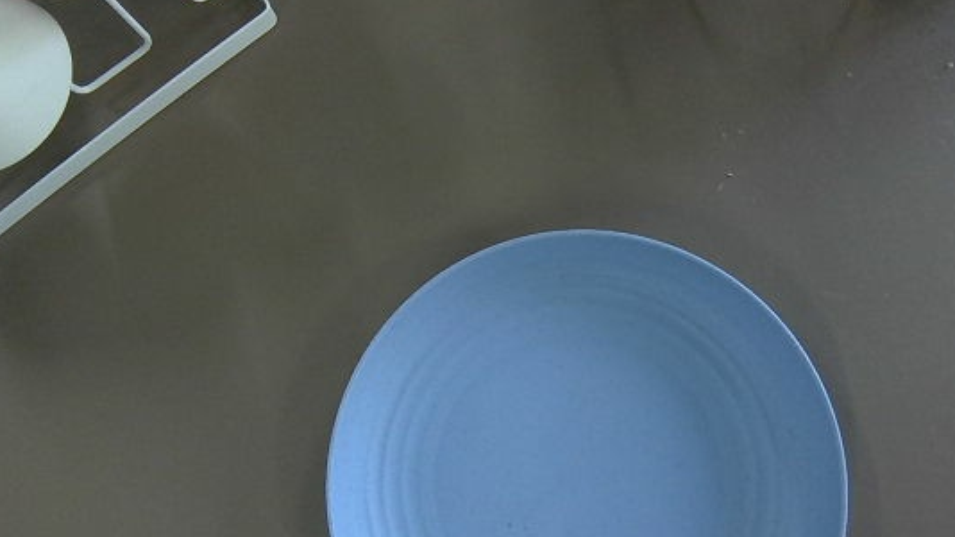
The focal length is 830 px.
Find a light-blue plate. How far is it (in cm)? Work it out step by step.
Location: (587, 475)
Edge pixels: (328, 491), (846, 491)
Apparent size = 846 − 328 = 518 px
True size ≈ 22.7 cm
Distance = focal length × true size / apparent size = 830 × 22.7 / 518 = 36.4 cm
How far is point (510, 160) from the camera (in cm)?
40.6
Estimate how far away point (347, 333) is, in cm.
40.0
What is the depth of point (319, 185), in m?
0.408
